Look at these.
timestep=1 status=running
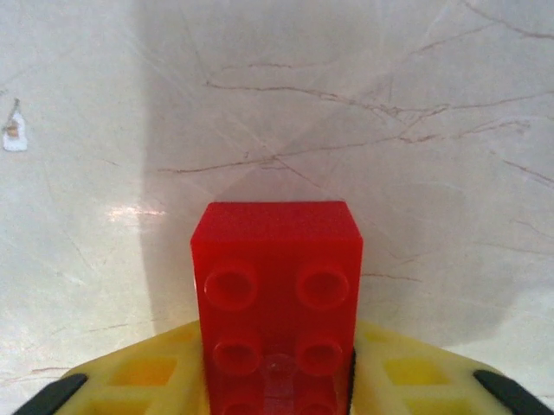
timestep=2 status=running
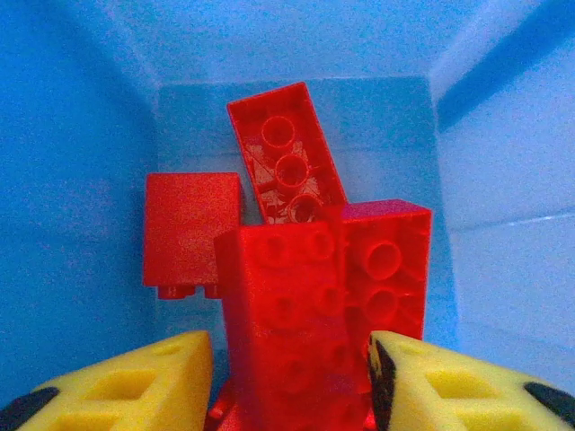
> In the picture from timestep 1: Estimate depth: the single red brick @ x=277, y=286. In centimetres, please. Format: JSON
{"estimate_cm": 6.5}
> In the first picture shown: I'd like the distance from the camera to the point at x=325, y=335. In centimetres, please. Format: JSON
{"estimate_cm": 6.9}
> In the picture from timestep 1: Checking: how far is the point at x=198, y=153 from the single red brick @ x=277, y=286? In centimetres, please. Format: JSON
{"estimate_cm": 3.3}
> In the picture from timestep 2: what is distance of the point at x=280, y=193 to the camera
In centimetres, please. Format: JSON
{"estimate_cm": 13.5}
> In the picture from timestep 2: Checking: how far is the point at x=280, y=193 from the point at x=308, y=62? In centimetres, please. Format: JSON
{"estimate_cm": 6.1}
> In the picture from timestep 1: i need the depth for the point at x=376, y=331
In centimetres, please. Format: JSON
{"estimate_cm": 8.0}
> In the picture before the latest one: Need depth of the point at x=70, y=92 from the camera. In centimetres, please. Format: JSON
{"estimate_cm": 6.9}
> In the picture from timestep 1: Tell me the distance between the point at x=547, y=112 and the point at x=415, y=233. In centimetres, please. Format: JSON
{"estimate_cm": 3.6}
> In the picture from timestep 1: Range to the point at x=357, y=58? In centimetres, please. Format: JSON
{"estimate_cm": 6.6}
